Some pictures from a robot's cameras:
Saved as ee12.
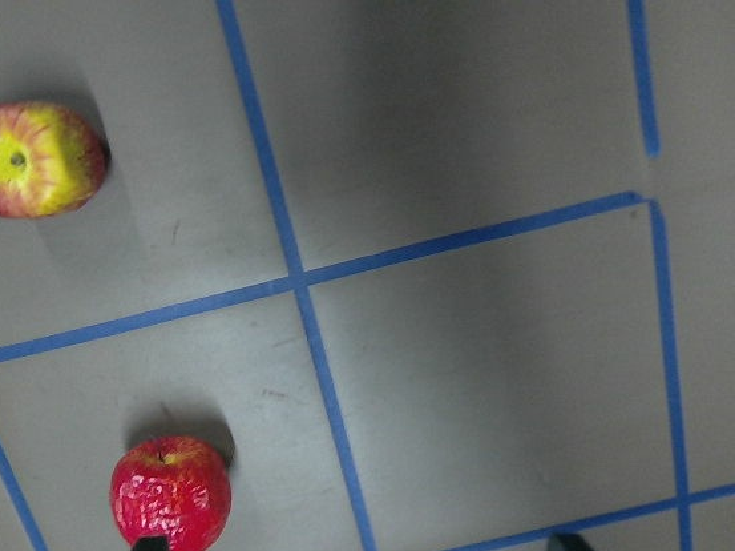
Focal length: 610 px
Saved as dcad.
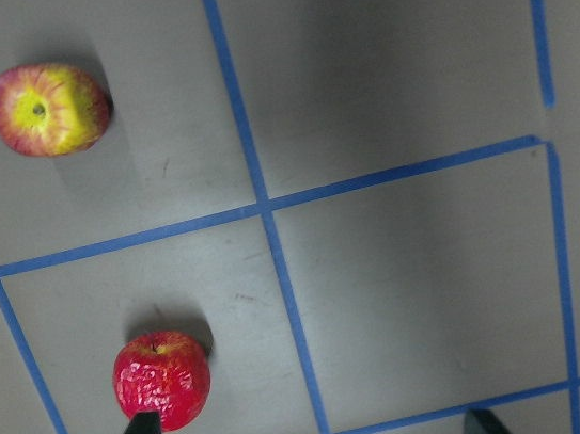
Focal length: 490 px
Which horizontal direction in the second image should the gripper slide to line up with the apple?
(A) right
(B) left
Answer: B
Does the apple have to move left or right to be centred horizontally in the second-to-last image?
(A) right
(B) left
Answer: A
